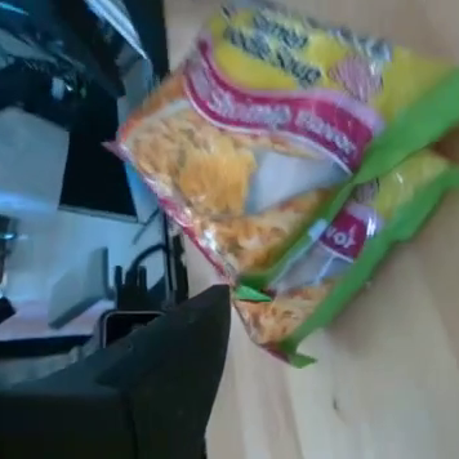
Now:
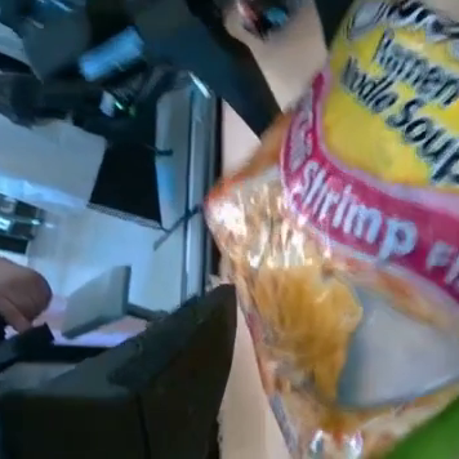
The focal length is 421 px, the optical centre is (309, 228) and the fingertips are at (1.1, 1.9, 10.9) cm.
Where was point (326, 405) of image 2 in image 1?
[237, 218]
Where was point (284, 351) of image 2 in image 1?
[205, 204]
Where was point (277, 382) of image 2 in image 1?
[202, 225]
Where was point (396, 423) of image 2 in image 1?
[281, 219]
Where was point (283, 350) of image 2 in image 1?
[203, 204]
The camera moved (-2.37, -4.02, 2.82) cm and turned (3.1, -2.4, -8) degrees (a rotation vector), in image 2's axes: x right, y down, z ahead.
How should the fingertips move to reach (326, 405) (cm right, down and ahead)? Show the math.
Same point in image 1: (237, 218)
Lens distortion: small
Corrected for the turn = (237, 218) rotated by (-3.1, 2.4, 8) degrees = (255, 232)
Shift in y = 232 - 405 = -173 px
Pixels from centre = 232 - 228 = 4 px
Depth = (focal length * move down - pixels from centre * move ahead) / shift = (421 * (-4.02) - 4 * 2.82) / (-173) = (-1692.42 - 11.28) / (-173) = -1703.7 / (-173) = 9.8 cm
Right of the camera = (x - centre x) * depth / focal length = (326 - 309) * 9.8 / 421 = 0.4 cm
Down from the camera = (y - centre y) * depth / focal length = (405 - 228) * 9.8 / 421 = 4.1 cm
From the fingertips = (right, down, depth) - fingertips = (0.4, 4.1, 9.8) - (1.1, 1.9, 10.9) = (-0.7, 2.2, -1.1) cm
If I closed now, would that point be between the fingertips? maybe
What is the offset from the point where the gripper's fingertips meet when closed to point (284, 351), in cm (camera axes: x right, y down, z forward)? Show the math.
Same point in image 1: (205, 204)
Lens distortion: small
Corrected for the turn = (205, 204) rotated by (-3.1, 2.4, 8) degrees = (226, 214)
Shift in y = 214 - 351 = -137 px
Pixels from centre = 214 - 228 = -14 px
Depth = (focal length * move down - pixels from centre * move ahead) / shift = (421 * (-4.02) - (-14) * 2.82) / (-137) = (-1692.42 - (-39.48)) / (-137) = -1652.94 / (-137) = 12.1 cm
Right of the camera = (x - centre x) * depth / focal length = (284 - 309) * 12.1 / 421 = -0.7 cm
Down from the camera = (y - centre y) * depth / focal length = (351 - 228) * 12.1 / 421 = 3.5 cm
From the fingertips = (right, down, depth) - fingertips = (-0.7, 3.5, 12.1) - (1.1, 1.9, 10.9) = (-1.8, 1.6, 1.2) cm
If I closed now, would that point be between the fingertips? no
